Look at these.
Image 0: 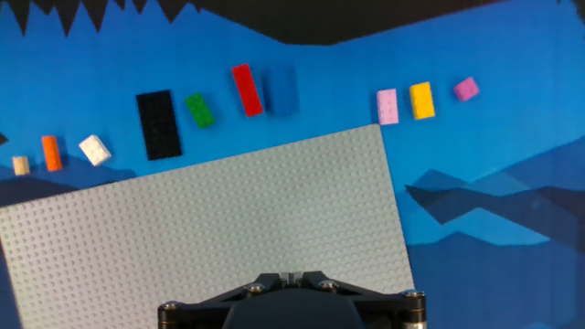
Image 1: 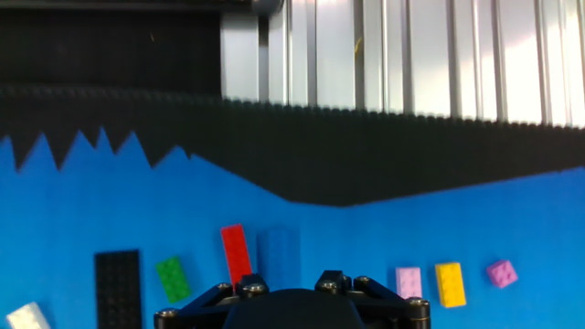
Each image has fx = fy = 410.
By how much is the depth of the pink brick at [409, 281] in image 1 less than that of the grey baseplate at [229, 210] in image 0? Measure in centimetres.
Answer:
8.2
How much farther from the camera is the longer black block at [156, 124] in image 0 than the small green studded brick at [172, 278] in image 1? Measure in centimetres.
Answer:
9.6
